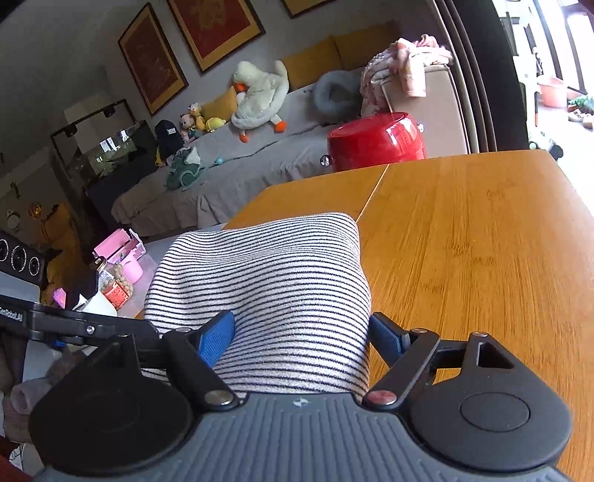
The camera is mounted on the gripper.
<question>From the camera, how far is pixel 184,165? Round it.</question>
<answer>Approx. 200 cm</answer>
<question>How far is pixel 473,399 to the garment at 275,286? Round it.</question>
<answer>Approx. 11 cm</answer>
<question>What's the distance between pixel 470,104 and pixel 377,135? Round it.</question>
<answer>Approx. 57 cm</answer>
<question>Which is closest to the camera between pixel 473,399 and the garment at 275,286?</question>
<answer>Pixel 473,399</answer>
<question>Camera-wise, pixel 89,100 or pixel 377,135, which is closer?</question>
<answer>Pixel 377,135</answer>
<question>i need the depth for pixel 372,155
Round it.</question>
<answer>Approx. 61 cm</answer>
